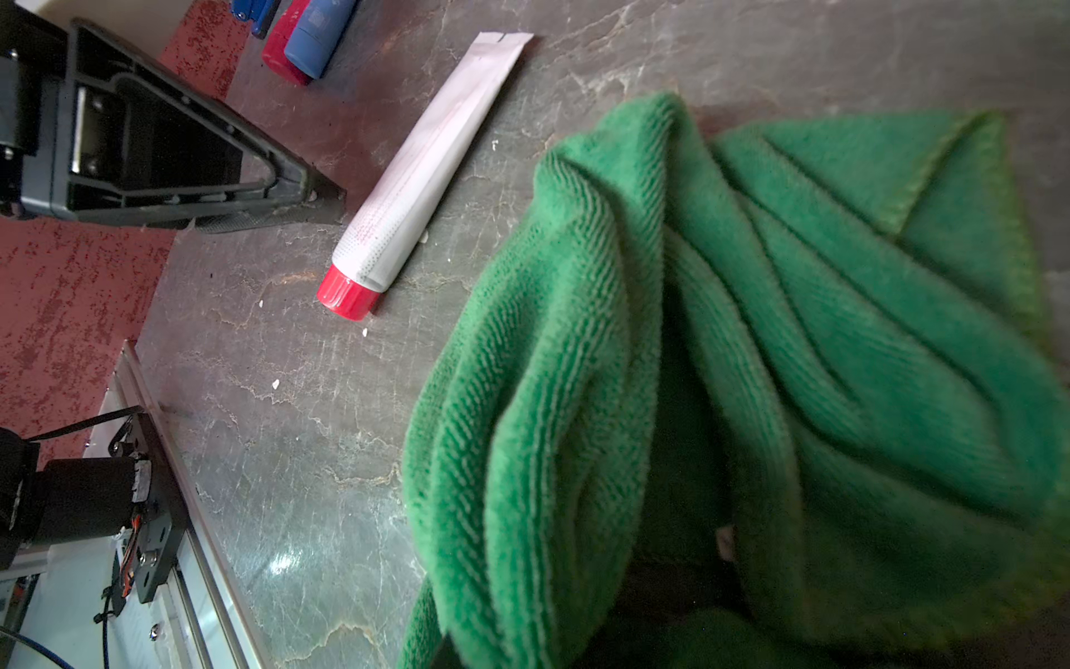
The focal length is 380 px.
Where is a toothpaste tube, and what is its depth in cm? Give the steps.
Pixel: (384, 231)
Endpoints: (335, 311), (505, 34)
Size in pixels = sqrt((505 - 335)^2 + (311 - 34)^2) = 325 px
Real size: about 16.6 cm
Distance = focal length * real size / size in pixels = 380 * 16.6 / 325 = 19.4 cm
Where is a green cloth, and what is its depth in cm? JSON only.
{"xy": [748, 340], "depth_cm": 8.9}
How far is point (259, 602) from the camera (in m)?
0.226
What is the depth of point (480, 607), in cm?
6.1
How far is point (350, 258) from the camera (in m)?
0.200
